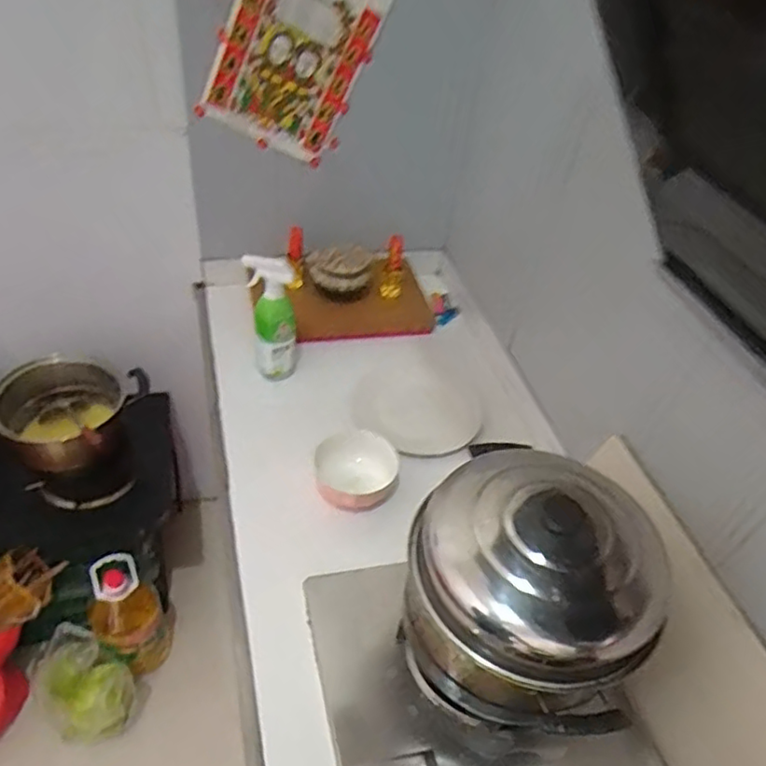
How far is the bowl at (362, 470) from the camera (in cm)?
103.9
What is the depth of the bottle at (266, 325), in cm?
118.8
